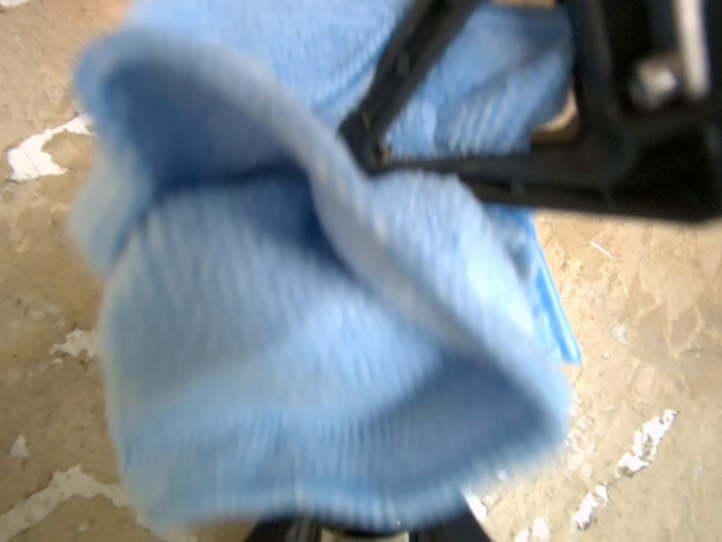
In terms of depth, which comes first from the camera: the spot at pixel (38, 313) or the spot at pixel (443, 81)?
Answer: The spot at pixel (443, 81).
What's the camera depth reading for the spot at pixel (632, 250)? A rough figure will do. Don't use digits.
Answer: One hundred thirty-one millimetres.
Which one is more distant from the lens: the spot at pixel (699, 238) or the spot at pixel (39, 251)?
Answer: The spot at pixel (699, 238).
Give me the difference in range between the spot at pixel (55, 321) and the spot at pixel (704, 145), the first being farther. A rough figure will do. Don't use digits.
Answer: Fifty-five millimetres.
